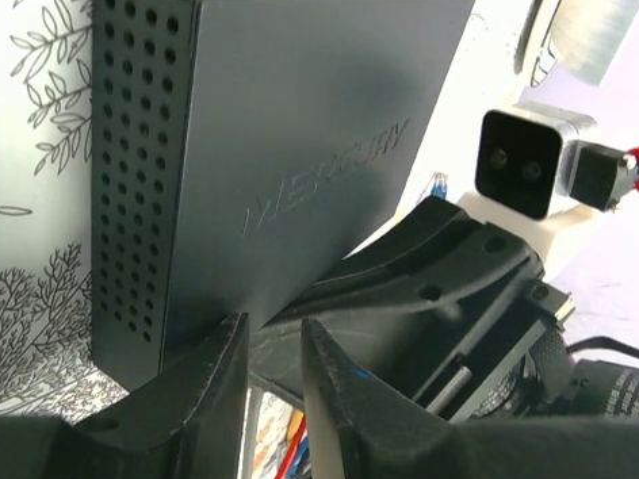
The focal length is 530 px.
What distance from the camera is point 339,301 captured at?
0.191m

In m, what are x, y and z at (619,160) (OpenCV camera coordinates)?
(0.112, -0.030, 0.209)

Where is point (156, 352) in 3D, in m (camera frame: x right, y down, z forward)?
(-0.039, 0.027, 0.122)

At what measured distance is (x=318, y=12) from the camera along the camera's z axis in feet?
0.378

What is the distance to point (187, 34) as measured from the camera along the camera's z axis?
0.086 meters

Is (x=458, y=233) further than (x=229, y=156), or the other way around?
(x=458, y=233)

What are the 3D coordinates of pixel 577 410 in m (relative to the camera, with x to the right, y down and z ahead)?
(0.116, 0.077, 0.244)

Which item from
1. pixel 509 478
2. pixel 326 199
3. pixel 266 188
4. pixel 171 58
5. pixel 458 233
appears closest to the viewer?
pixel 509 478

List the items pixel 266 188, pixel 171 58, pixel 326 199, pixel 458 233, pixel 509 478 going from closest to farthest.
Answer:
pixel 509 478
pixel 171 58
pixel 266 188
pixel 326 199
pixel 458 233

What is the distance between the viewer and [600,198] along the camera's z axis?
0.218m

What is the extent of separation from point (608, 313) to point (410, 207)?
438 millimetres

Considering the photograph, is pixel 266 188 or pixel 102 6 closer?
pixel 102 6

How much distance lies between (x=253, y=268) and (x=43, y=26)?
8.0 centimetres

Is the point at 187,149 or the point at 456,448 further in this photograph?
the point at 187,149

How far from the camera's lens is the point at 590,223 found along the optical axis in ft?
0.742

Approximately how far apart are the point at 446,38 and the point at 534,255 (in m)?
0.087

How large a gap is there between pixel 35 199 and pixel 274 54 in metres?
0.055

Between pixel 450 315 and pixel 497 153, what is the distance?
7.9 cm

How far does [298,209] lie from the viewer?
156 millimetres

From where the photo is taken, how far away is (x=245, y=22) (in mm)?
94

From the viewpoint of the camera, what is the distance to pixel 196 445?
6.1 centimetres

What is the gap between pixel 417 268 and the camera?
0.209 metres

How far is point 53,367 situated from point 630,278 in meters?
0.708
